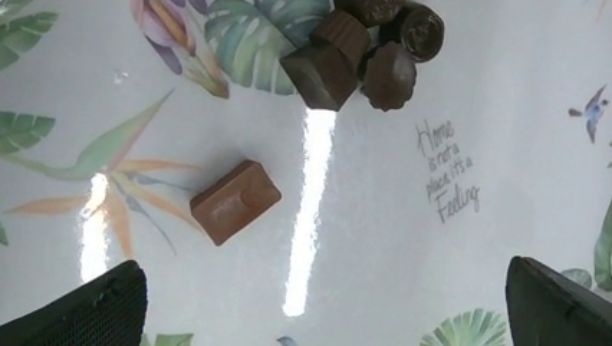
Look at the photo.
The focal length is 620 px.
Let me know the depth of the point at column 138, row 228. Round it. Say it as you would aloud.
twenty-seven centimetres

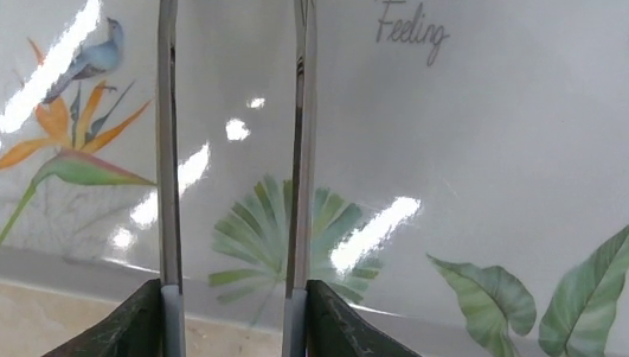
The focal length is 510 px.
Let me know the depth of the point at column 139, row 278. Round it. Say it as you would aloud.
twenty-one centimetres

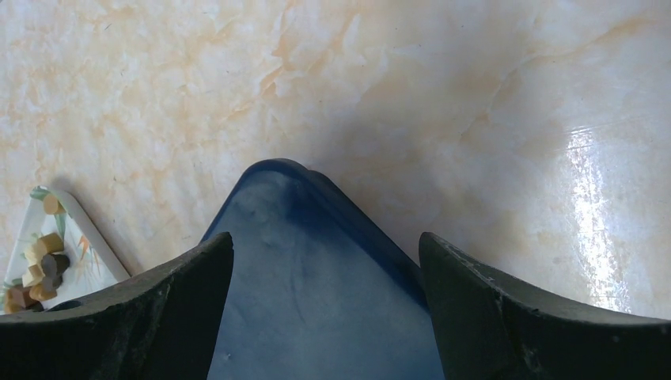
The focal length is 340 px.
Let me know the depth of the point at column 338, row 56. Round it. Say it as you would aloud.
twenty centimetres

